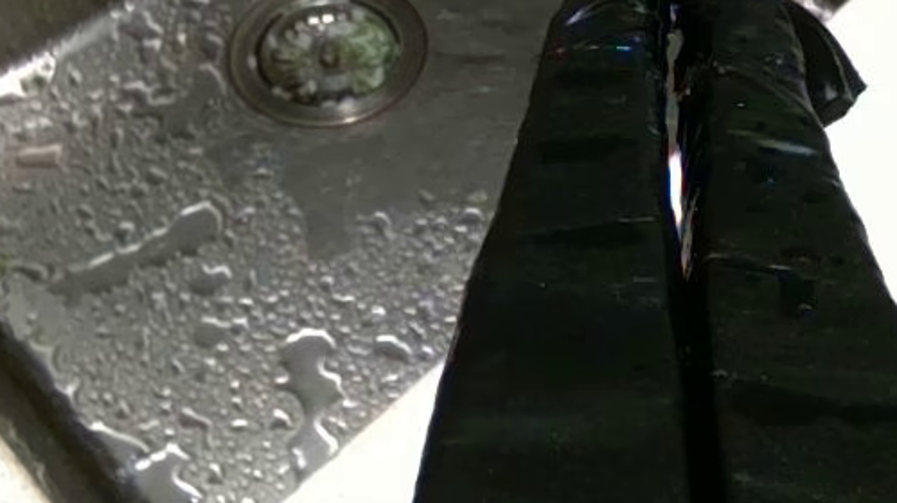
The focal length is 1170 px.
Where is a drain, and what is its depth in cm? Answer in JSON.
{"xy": [324, 51], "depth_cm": 67.9}
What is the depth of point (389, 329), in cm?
57.2
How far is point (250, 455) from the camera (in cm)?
52.8
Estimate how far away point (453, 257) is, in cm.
60.4
